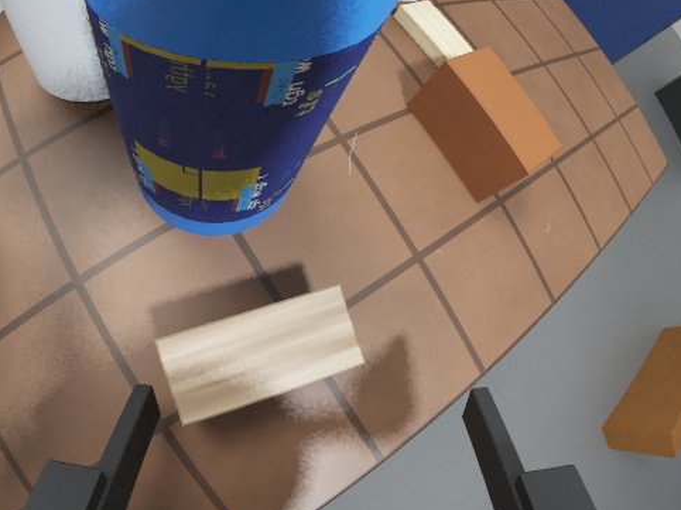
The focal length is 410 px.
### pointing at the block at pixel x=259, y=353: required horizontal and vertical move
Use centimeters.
left: 1.4, up: 1.5

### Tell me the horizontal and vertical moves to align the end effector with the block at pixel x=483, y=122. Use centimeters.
right: 6.8, up: 7.2

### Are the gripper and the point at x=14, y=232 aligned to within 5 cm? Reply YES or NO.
NO

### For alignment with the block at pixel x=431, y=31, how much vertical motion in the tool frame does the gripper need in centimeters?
up: 11.4

